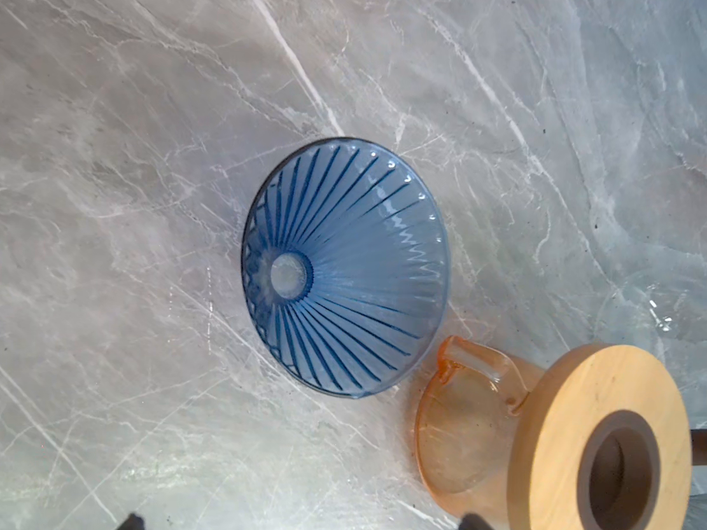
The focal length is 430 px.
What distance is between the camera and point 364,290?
0.212m

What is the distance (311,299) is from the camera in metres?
0.229

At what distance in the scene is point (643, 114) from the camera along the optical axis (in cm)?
42.6

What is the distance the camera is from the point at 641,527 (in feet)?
0.709

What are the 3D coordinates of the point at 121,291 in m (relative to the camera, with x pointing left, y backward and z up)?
(0.113, -0.195, -0.012)

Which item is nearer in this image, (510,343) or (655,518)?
(655,518)

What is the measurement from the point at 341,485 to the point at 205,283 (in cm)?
13.7

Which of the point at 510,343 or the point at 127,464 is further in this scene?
the point at 510,343

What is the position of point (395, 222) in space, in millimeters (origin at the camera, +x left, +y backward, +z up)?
(-17, -198, 17)

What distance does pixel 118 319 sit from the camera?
0.634ft

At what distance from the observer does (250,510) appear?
0.717 ft

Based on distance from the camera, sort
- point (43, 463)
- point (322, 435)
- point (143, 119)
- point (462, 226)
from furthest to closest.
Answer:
point (462, 226), point (322, 435), point (143, 119), point (43, 463)

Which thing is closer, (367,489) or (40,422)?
(40,422)

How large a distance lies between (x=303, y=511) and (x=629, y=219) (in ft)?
1.173

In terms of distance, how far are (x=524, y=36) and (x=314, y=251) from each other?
0.248 meters

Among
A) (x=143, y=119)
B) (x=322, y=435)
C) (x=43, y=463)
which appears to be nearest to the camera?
(x=43, y=463)

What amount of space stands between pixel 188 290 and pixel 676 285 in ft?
1.462

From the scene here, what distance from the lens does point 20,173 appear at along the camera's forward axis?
0.582 feet

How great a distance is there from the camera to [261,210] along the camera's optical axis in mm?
156

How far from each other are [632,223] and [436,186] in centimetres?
21.7

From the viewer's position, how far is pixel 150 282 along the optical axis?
202 millimetres

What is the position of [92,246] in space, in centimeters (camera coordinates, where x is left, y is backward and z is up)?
(12.4, -19.0, 0.8)

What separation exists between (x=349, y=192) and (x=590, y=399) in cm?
13.9
